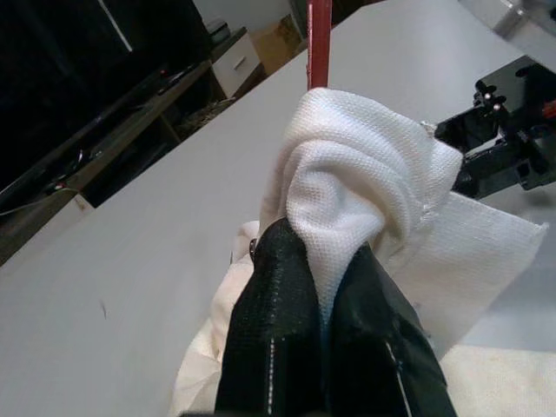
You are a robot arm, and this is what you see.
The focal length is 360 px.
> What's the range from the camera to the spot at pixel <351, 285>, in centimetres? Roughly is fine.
Roughly 6 centimetres from the viewpoint.
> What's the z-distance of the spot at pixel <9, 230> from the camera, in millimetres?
Its depth is about 1044 millimetres.
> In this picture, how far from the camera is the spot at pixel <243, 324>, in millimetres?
Roughly 59 millimetres from the viewpoint.
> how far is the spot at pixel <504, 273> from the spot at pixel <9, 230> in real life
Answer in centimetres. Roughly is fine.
Roughly 128 centimetres in a straight line.
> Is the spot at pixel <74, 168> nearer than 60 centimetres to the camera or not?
No
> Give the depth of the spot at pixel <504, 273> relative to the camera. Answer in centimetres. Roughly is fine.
The spot at pixel <504, 273> sits about 12 centimetres away.
